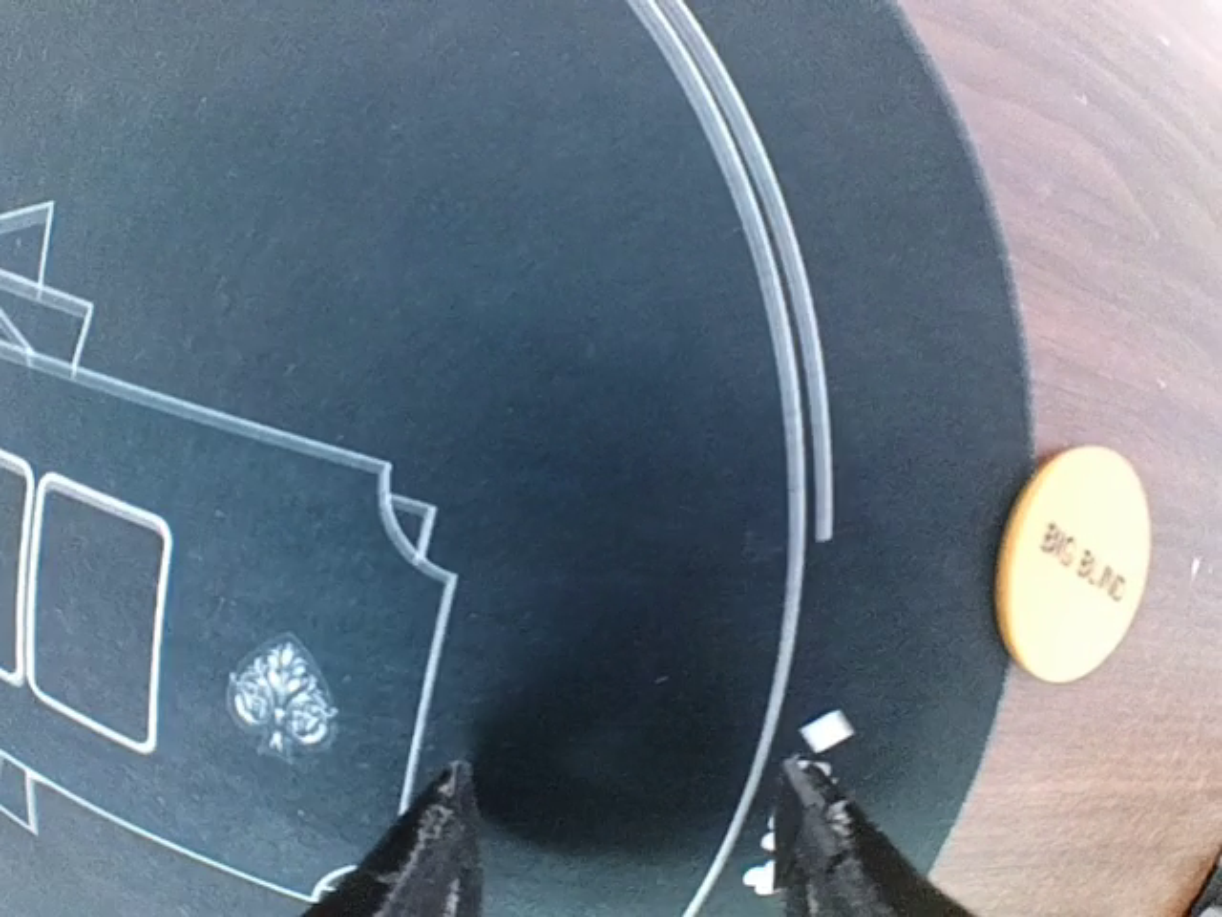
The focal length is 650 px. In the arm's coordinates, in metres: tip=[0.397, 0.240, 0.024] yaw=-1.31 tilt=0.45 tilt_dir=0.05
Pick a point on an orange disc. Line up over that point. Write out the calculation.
Orange disc: pixel (1075, 545)
Spot straight below the gripper: (626, 779)
Offset right in the image ≈ 0.092 m
Offset up in the image ≈ 0.035 m
Image right, in the arm's axes = (cos(yaw), sin(yaw)) = (cos(-1.31), sin(-1.31)) = (0.258, -0.966)
Image up, in the arm's axes = (-sin(yaw), cos(yaw)) = (0.966, 0.258)
Move = offset right * image right + offset up * image up = 0.092 * (0.258, -0.966) + 0.035 * (0.966, 0.258) = (0.058, -0.080) m
Goal = tip + move = (0.397, 0.240) + (0.058, -0.080) = (0.455, 0.160) m
Length of the move = sqrt(0.058^2 + (-0.080)^2) = 0.099 m
Lined up already (within 0.02 m)? 0.099 >= 0.02, so no
